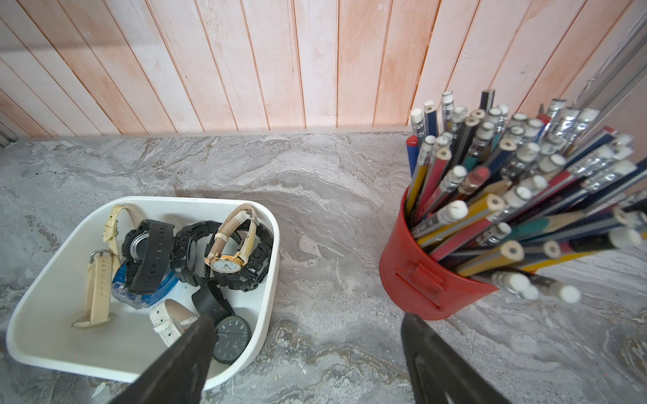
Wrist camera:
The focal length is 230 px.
**Can you confirm the red cup lies to the right of the end effector?**
Yes.

**How far forward until the jaws are level with the black watch at (185, 241)? Tell me briefly.**
Estimated 15.0 cm.

**Is the black watch at (185, 241) located at the right of the gripper, in this picture?**
No.

